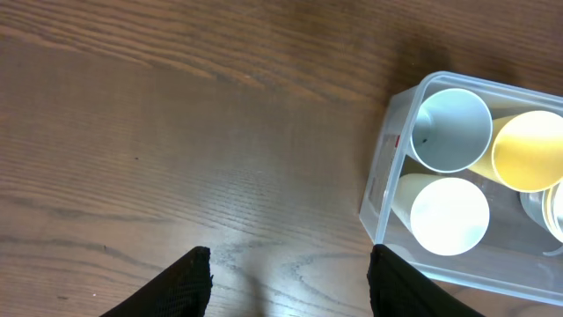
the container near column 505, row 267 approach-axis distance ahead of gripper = 0.205 m.
